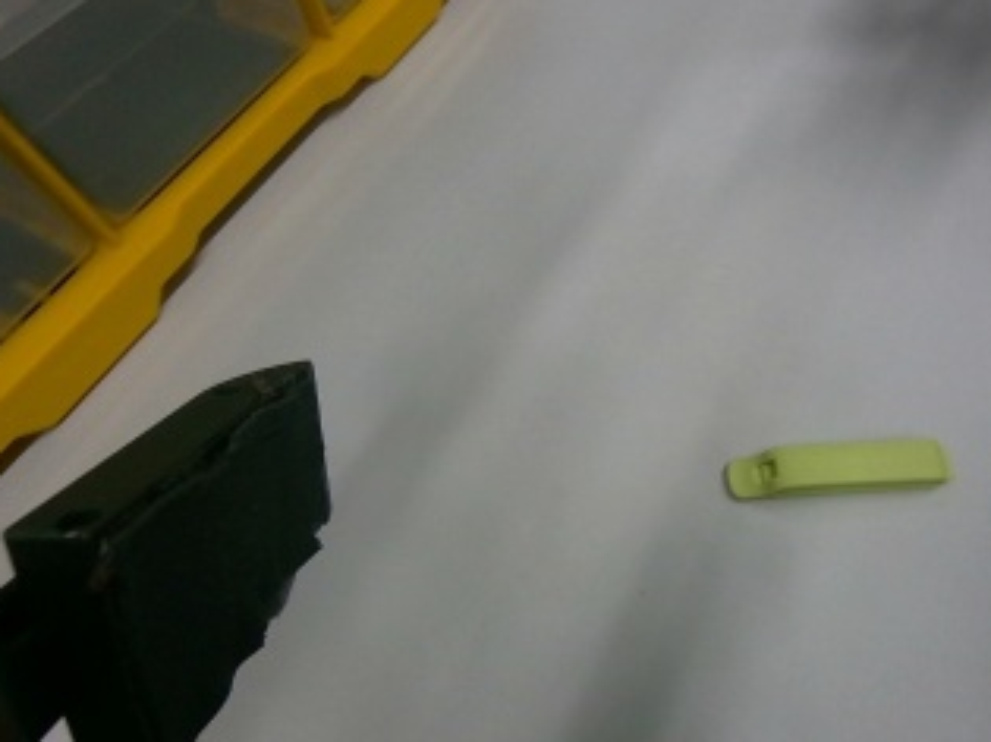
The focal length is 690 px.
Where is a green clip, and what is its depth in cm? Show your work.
Location: (863, 466)
Edge pixels: (725, 475), (947, 460)
Apparent size = √((947 − 725)² + (475 − 460)²) = 223 px
True size ≈ 6.6 cm
Depth = focal length × true size / apparent size = 690 × 6.6 / 223 = 20.4 cm
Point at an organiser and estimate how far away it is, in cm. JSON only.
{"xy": [7, 243], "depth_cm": 20.4}
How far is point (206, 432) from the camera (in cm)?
7.0
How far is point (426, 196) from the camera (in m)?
0.27
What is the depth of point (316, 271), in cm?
25.6
